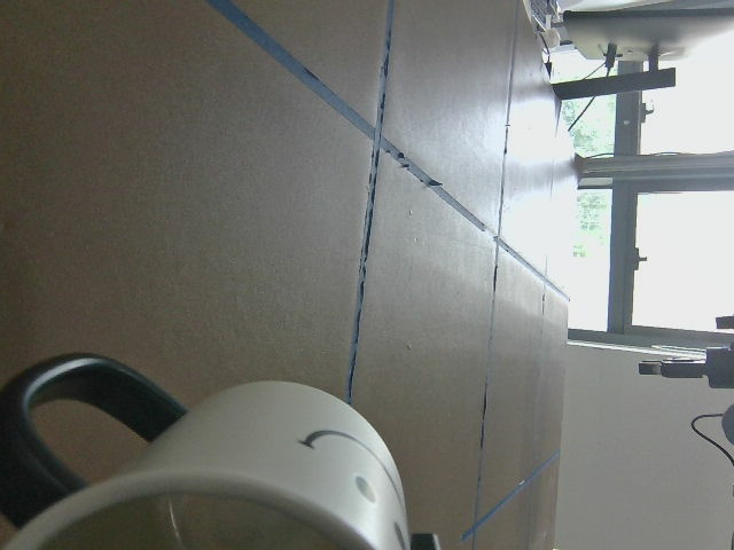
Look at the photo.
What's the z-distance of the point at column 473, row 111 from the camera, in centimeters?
Around 63.2 cm
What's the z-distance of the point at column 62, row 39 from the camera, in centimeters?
Around 20.2 cm
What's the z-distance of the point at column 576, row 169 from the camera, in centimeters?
Around 139.5 cm
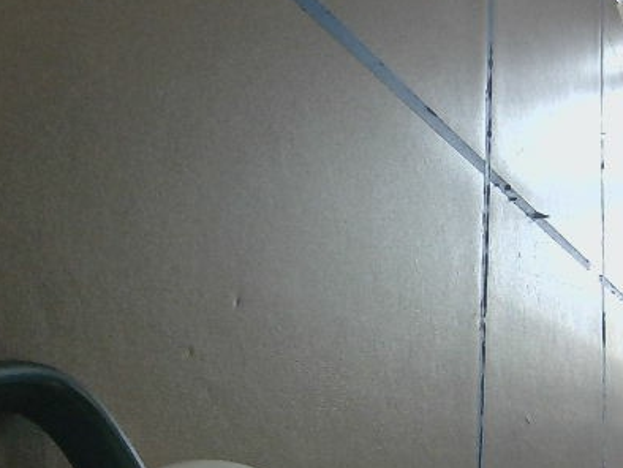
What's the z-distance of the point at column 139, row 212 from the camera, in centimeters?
Around 22.9 cm
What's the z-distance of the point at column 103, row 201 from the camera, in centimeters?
Around 21.6 cm
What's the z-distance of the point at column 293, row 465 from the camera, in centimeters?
Around 29.0 cm
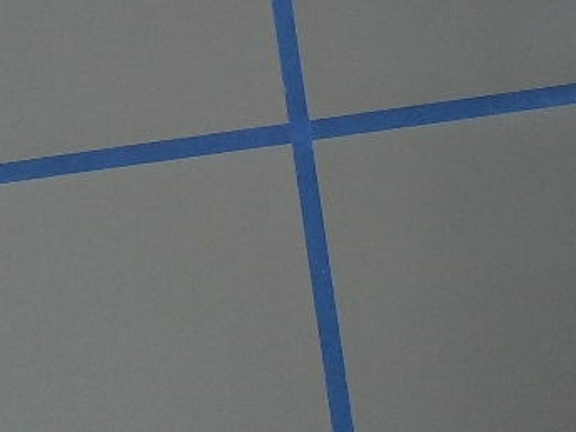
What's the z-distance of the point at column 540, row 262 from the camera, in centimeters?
Around 38.2 cm
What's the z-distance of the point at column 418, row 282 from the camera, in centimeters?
Around 38.1 cm
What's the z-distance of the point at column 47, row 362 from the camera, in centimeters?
Around 37.7 cm
